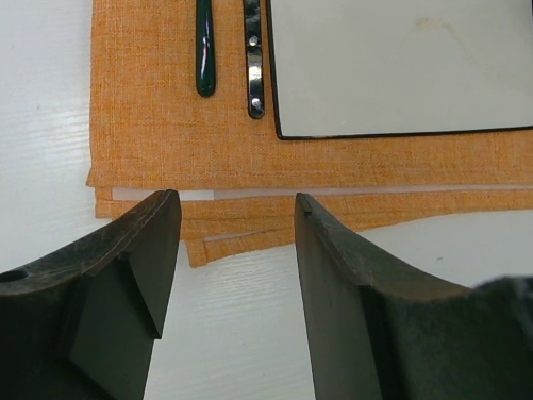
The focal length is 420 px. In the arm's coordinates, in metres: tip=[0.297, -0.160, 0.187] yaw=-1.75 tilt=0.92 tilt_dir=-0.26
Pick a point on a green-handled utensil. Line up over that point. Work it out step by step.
Green-handled utensil: pixel (206, 37)
Going straight down, the gripper lands at: (222, 181)
Offset right in the picture ≈ -0.012 m
Offset up in the picture ≈ 0.106 m
Picture right, in the arm's axes = (cos(yaw), sin(yaw)) = (cos(-1.75), sin(-1.75)) = (-0.178, -0.984)
Picture up, in the arm's axes = (-sin(yaw), cos(yaw)) = (0.984, -0.178)
Move = offset right * picture right + offset up * picture up = -0.012 * (-0.178, -0.984) + 0.106 * (0.984, -0.178) = (0.106, -0.007) m
New position = tip + move = (0.297, -0.160) + (0.106, -0.007) = (0.403, -0.167) m
Distance to move = sqrt(0.106^2 + (-0.007)^2) = 0.106 m
Lined up before the move (within 0.02 m)? 0.106 >= 0.02, so no
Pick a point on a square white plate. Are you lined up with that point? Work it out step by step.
Square white plate: pixel (403, 12)
Going straight down, the gripper lands at: (222, 181)
Offset right in the picture ≈ 0.142 m
Offset up in the picture ≈ 0.132 m
Picture right, in the arm's axes = (cos(yaw), sin(yaw)) = (cos(-1.75), sin(-1.75)) = (-0.178, -0.984)
Picture up, in the arm's axes = (-sin(yaw), cos(yaw)) = (0.984, -0.178)
Move = offset right * picture right + offset up * picture up = 0.142 * (-0.178, -0.984) + 0.132 * (0.984, -0.178) = (0.105, -0.163) m
New position = tip + move = (0.297, -0.160) + (0.105, -0.163) = (0.402, -0.323) m
Distance to move = sqrt(0.105^2 + (-0.163)^2) = 0.194 m
Lined up (within 0.02 m)? 0.194 >= 0.02, so no
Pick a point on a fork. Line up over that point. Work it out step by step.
Fork: pixel (253, 43)
Going straight down, the gripper lands at: (222, 181)
Offset right in the picture ≈ 0.023 m
Offset up in the picture ≈ 0.104 m
Picture right, in the arm's axes = (cos(yaw), sin(yaw)) = (cos(-1.75), sin(-1.75)) = (-0.178, -0.984)
Picture up, in the arm's axes = (-sin(yaw), cos(yaw)) = (0.984, -0.178)
Move = offset right * picture right + offset up * picture up = 0.023 * (-0.178, -0.984) + 0.104 * (0.984, -0.178) = (0.098, -0.041) m
New position = tip + move = (0.297, -0.160) + (0.098, -0.041) = (0.395, -0.201) m
Distance to move = sqrt(0.098^2 + (-0.041)^2) = 0.106 m
Lined up before the move (within 0.02 m)? 0.106 >= 0.02, so no
